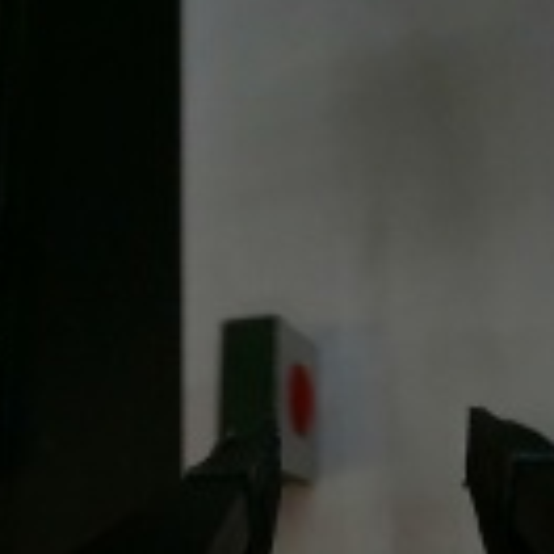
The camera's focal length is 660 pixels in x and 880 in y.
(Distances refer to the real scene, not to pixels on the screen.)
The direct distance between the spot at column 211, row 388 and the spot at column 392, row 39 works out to 12.0cm.
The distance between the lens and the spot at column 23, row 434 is 27.4cm.
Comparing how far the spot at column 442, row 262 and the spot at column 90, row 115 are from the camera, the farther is the spot at column 90, row 115.
